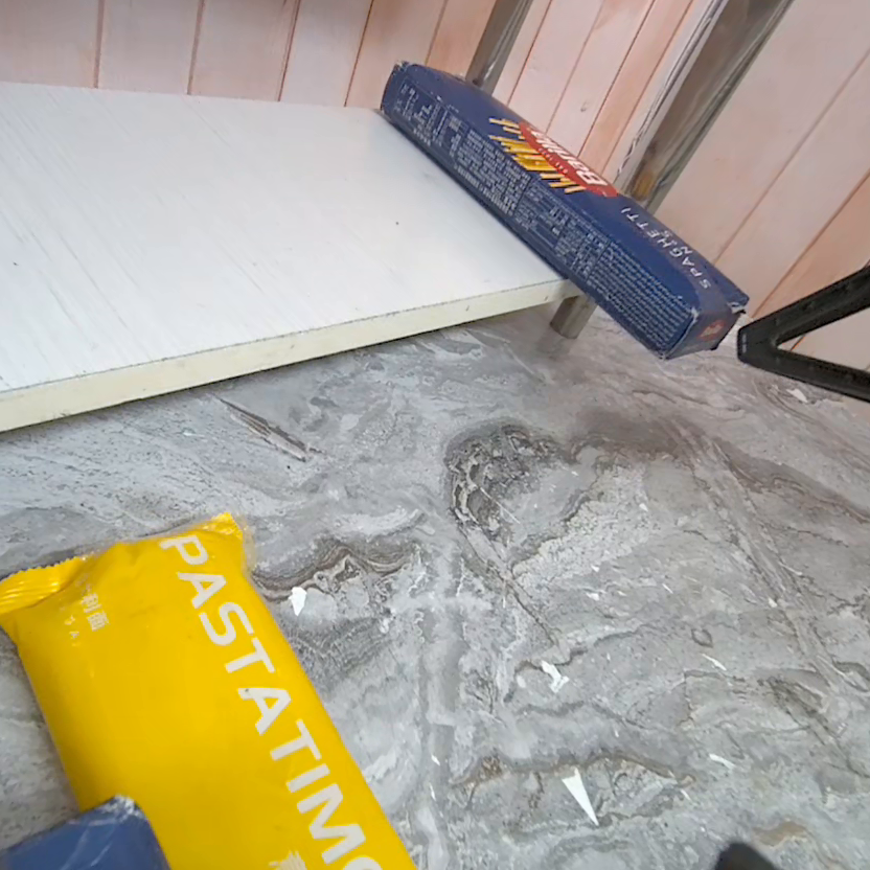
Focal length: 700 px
The horizontal direction the yellow bag at pixel (188, 723) must move in the image to reach the spaghetti box at pixel (627, 261) is right.
The vertical direction in the picture that takes the yellow bag at pixel (188, 723) to the spaghetti box at pixel (627, 261) is up.
In distance from the camera, the spaghetti box at pixel (627, 261) compared with the yellow bag at pixel (188, 723) is farther.
